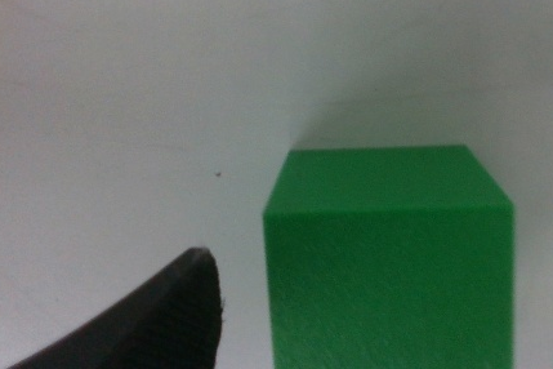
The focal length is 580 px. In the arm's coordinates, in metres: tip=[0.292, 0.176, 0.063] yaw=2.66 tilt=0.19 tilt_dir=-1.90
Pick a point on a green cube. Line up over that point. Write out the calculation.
Green cube: pixel (388, 253)
Going straight down, the gripper lands at: (397, 288)
Offset right in the image: about -0.001 m
Offset up in the image: about 0.007 m
Image right, in the arm's axes = (cos(yaw), sin(yaw)) = (cos(2.66), sin(2.66)) = (-0.886, 0.463)
Image up, in the arm's axes = (-sin(yaw), cos(yaw)) = (-0.463, -0.886)
Move = offset right * image right + offset up * image up = -0.001 * (-0.886, 0.463) + 0.007 * (-0.463, -0.886) = (-0.002, -0.007) m
Target = tip + move = (0.292, 0.176) + (-0.002, -0.007) = (0.290, 0.169) m
Distance to move = sqrt((-0.002)^2 + (-0.007)^2) = 0.007 m
Lined up before the move (within 0.02 m)? 0.007 < 0.02, so yes
